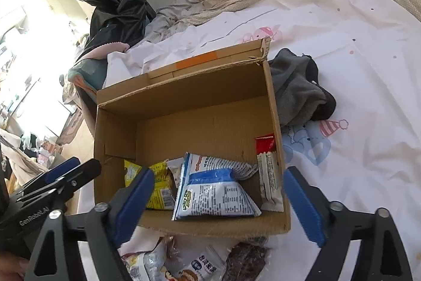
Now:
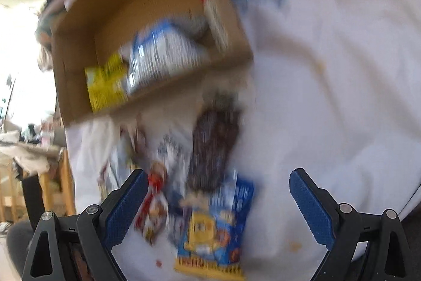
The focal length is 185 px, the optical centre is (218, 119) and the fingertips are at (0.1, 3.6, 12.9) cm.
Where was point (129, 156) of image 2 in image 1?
[164, 262]
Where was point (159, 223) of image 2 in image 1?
out of view
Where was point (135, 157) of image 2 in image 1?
[168, 261]
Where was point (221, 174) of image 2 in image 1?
out of view
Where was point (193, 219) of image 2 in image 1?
out of view
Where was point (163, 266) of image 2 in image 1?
out of view
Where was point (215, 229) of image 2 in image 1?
out of view
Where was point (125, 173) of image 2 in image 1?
[159, 279]
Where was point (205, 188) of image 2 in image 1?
out of view
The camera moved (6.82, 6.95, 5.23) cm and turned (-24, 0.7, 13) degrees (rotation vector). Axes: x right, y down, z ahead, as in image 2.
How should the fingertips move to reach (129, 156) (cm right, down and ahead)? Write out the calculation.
In image 1: (164, 262)
Lens distortion: too large to triangulate
Depth by eye ≈ 20.9 cm
Right of the camera ≈ -11.2 cm
Down from the camera ≈ 4.6 cm
Offset = (right, down, depth) - fingertips = (-11.2, 4.6, 20.9) - (0.1, 3.6, 12.9) = (-11.3, 1.0, 8.0) cm
Between the fingers? no
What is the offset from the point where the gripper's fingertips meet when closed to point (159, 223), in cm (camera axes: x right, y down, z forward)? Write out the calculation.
In image 1: out of view, so can't triangulate
Depth by eye ≈ 18.7 cm
Right of the camera ≈ -7.0 cm
Down from the camera ≈ 12.4 cm
Offset = (right, down, depth) - fingertips = (-7.0, 12.4, 18.7) - (0.1, 3.6, 12.9) = (-7.1, 8.8, 5.8) cm
Between the fingers? no
